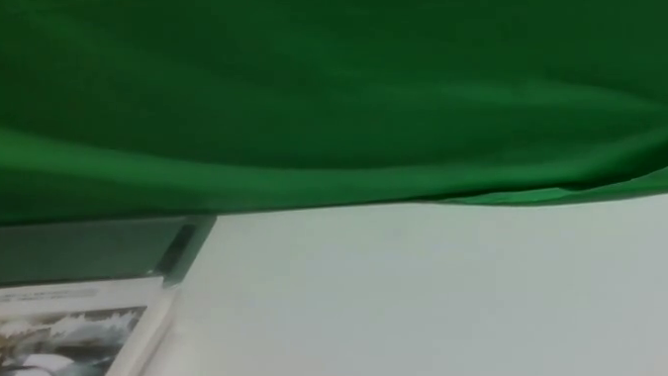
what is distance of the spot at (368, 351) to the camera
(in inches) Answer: About 15 inches.
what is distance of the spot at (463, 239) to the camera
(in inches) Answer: About 19 inches.
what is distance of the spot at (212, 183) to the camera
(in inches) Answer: About 21 inches.
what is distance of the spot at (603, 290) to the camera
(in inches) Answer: About 16 inches.
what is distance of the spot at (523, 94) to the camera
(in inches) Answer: About 20 inches.
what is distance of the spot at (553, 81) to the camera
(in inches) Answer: About 20 inches.
